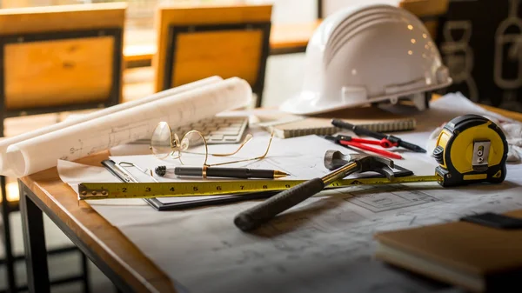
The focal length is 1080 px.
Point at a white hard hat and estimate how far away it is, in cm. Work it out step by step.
Location: (367, 60)
Endpoints: (280, 107), (433, 44)
Apparent size = sqrt((433 - 280)^2 + (107 - 44)^2) = 165 px
Actual size ≈ 23.5 cm
Distance = focal length * actual size / apparent size = 1080 * 23.5 / 165 = 153.8 cm
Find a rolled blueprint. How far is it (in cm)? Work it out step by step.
Location: (126, 126)
Endpoints: (8, 163), (250, 88)
Apparent size = sqrt((250 - 8)^2 + (163 - 88)^2) = 253 px
Actual size ≈ 32.1 cm
Distance = focal length * actual size / apparent size = 1080 * 32.1 / 253 = 137.0 cm
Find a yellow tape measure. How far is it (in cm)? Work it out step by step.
Location: (214, 188)
Endpoints: (78, 190), (438, 180)
Apparent size = sqrt((438 - 78)^2 + (190 - 180)^2) = 360 px
Actual size ≈ 39.2 cm
Distance = focal length * actual size / apparent size = 1080 * 39.2 / 360 = 117.6 cm
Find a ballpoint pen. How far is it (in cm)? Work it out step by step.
Location: (220, 171)
Endpoints: (156, 169), (286, 173)
Apparent size = sqrt((286 - 156)^2 + (173 - 169)^2) = 130 px
Actual size ≈ 14.9 cm
Distance = focal length * actual size / apparent size = 1080 * 14.9 / 130 = 123.8 cm
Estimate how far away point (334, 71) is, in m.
1.537
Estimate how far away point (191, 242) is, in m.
1.068
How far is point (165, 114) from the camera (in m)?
1.423
